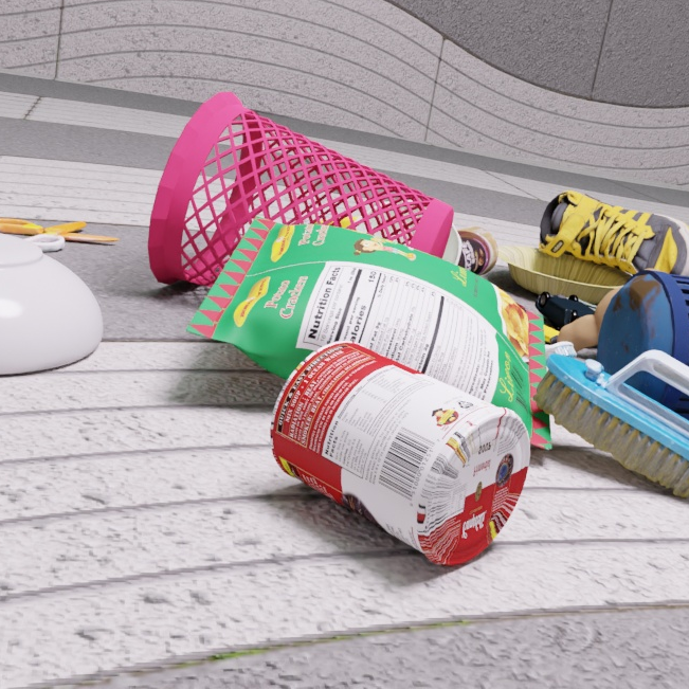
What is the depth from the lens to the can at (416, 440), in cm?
53.1
